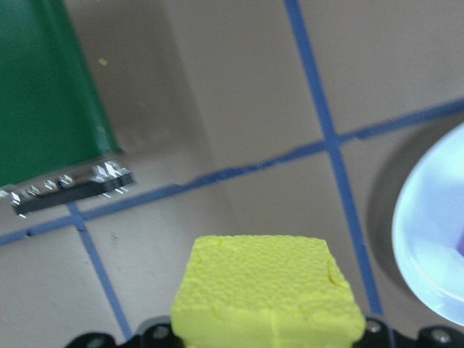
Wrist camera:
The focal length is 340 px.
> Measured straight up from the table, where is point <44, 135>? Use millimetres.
71
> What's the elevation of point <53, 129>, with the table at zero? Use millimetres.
71
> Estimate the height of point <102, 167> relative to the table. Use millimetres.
66
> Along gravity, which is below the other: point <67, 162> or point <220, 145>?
point <220, 145>
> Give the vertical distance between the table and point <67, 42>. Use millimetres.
62
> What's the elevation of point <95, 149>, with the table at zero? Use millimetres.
68
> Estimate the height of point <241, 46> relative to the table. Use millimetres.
0
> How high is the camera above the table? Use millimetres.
272
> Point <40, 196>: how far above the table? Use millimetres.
53
